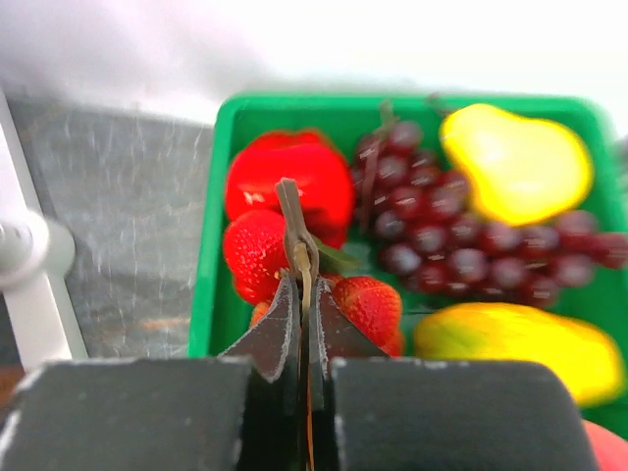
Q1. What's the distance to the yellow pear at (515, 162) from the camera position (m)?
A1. Roughly 0.224m.

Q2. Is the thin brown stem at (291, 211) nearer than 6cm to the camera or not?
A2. No.

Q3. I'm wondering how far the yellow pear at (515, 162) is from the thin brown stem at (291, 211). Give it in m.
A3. About 0.158m.

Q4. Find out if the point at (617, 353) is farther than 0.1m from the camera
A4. Yes.

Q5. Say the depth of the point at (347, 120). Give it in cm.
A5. 25.6cm from the camera.

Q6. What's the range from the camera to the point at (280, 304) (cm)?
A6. Roughly 11.5cm from the viewpoint.

